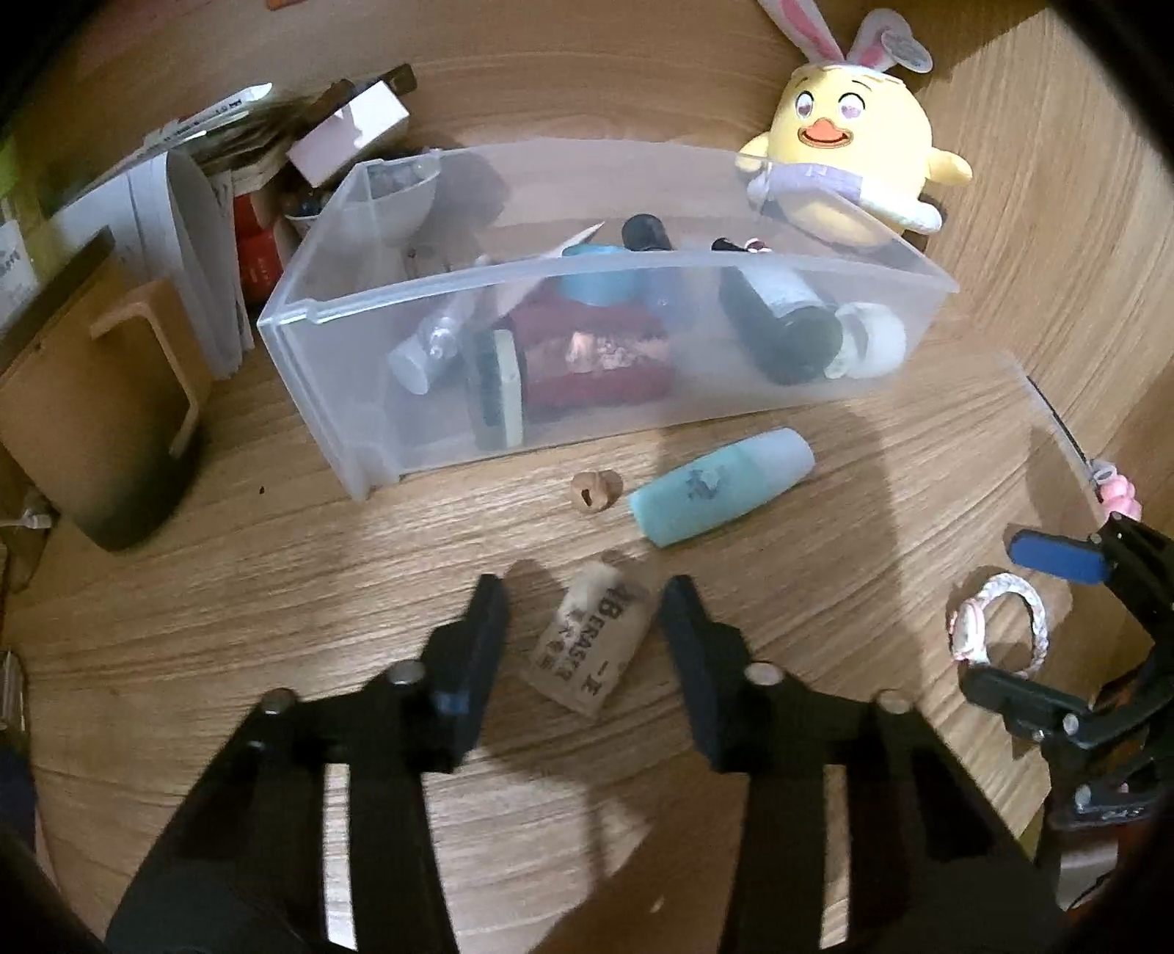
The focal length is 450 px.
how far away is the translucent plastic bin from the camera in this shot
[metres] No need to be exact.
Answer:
0.10
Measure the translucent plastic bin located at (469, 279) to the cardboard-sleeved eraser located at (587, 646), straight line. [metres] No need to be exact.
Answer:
0.09
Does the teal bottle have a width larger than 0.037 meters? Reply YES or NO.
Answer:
NO
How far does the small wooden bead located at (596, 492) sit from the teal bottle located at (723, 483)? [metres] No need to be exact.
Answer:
0.04
